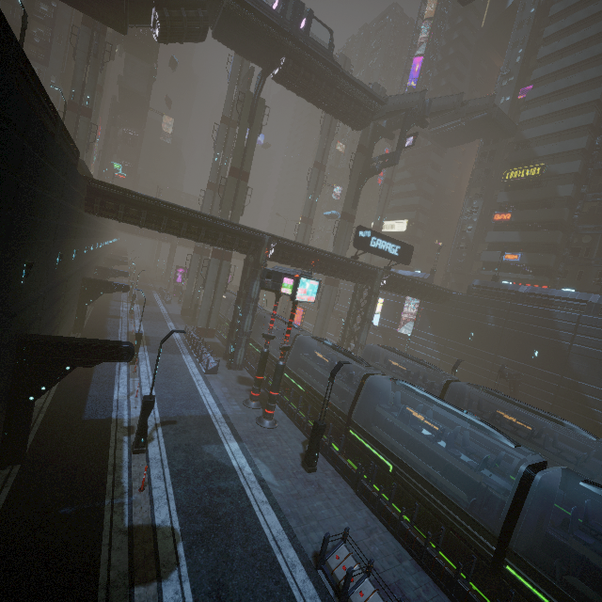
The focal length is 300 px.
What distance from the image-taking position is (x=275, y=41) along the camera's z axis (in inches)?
1064

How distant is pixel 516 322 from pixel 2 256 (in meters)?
39.7

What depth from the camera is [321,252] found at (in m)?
29.8

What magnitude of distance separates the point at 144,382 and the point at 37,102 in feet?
52.5

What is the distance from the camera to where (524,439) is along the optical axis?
16.3m

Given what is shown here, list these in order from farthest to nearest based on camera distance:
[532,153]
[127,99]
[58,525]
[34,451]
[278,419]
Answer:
[127,99] > [532,153] > [278,419] > [34,451] > [58,525]

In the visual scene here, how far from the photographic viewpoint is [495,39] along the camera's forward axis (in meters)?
60.0

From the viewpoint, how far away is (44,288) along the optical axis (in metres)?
14.2

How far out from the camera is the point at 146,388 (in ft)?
63.5

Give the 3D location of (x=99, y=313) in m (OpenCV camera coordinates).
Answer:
(-22.87, 1.44, 34.12)

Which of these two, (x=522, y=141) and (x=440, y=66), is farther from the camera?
(x=440, y=66)

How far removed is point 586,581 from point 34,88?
23434 millimetres

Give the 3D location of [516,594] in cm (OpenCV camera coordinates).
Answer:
(699, 951, 974)

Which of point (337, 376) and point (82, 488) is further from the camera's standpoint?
point (337, 376)

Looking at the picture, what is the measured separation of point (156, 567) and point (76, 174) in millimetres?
17022

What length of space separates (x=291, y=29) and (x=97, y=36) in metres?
22.3

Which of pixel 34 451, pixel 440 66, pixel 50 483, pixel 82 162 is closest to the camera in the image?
pixel 50 483

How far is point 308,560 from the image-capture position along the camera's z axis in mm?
10188

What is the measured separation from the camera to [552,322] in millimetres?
29688

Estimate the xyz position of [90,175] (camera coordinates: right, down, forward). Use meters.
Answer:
(-16.17, -9.66, 23.16)

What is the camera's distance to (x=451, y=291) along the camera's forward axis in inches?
1551

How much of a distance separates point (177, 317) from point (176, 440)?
95.5 feet

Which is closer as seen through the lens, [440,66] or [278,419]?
[278,419]
